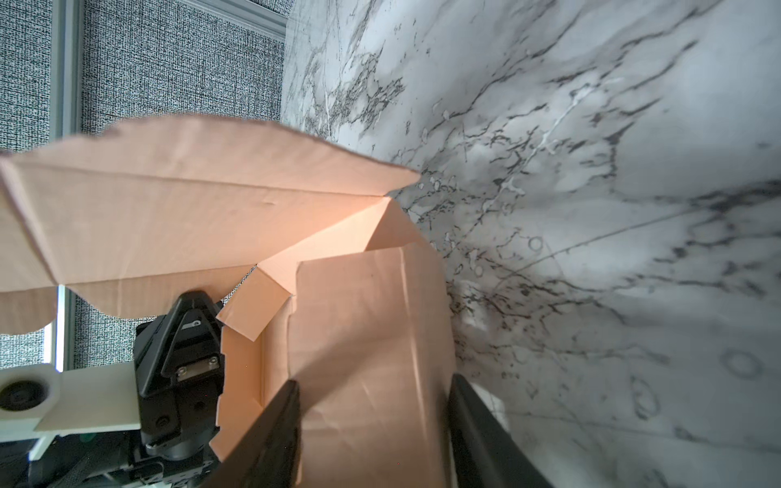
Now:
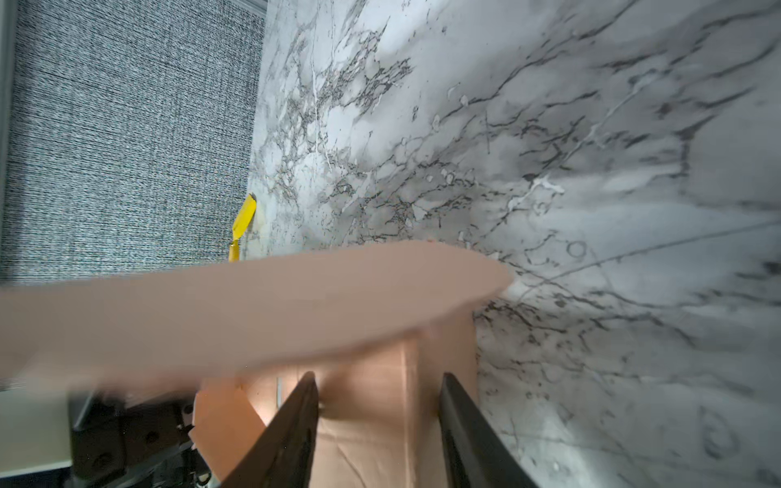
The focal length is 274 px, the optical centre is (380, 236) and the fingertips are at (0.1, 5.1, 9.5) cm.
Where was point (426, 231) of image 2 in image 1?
[420, 233]
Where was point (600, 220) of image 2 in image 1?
[552, 217]
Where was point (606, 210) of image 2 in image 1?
[557, 208]
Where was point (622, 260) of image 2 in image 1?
[570, 251]
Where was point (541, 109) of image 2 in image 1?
[505, 120]
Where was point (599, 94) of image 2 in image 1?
[548, 106]
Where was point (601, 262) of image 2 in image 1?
[555, 254]
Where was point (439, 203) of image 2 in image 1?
[429, 207]
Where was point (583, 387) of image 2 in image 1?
[544, 365]
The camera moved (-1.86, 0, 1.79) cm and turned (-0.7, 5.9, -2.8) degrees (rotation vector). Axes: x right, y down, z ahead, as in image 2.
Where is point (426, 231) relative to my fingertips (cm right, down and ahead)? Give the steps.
Same point in image 1: (420, 233)
Lens distortion: small
Corrected for the turn = (420, 233) rotated by (0.7, -5.9, 2.8) degrees = (392, 231)
Shift in x = 392 - 426 = -34 px
Pixels from centre = 392 - 380 = 12 px
Depth = (focal length * move right - pixels from centre * move ahead) / shift = (274 * (-1.86) - 12 * 1.79) / (-34) = (-509.64 - 21.48) / (-34) = -531.12 / (-34) = 15.6 cm
Right of the camera = (x - centre x) * depth / focal length = (426 - 380) * 15.6 / 274 = 2.6 cm
Down from the camera = (y - centre y) * depth / focal length = (231 - 236) * 15.6 / 274 = -0.3 cm
From the fingertips = (right, down, depth) - fingertips = (2.6, -0.3, 15.6) - (0.1, 5.1, 9.5) = (2.5, -5.4, 6.1) cm
Between the fingers? no
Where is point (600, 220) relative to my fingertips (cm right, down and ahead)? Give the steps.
Same point in image 1: (552, 217)
Lens distortion: small
Corrected for the turn = (552, 217) rotated by (0.7, -5.9, 2.8) degrees = (516, 222)
Shift in x = 516 - 600 = -84 px
Pixels from centre = 516 - 380 = 136 px
Depth = (focal length * move right - pixels from centre * move ahead) / shift = (274 * (-1.86) - 136 * 1.79) / (-84) = (-509.64 - 243.44) / (-84) = -753.08 / (-84) = 9.0 cm
Right of the camera = (x - centre x) * depth / focal length = (600 - 380) * 9.0 / 274 = 7.2 cm
Down from the camera = (y - centre y) * depth / focal length = (220 - 236) * 9.0 / 274 = -0.5 cm
From the fingertips = (right, down, depth) - fingertips = (7.2, -0.5, 9.0) - (0.1, 5.1, 9.5) = (7.1, -5.6, -0.5) cm
Between the fingers? no
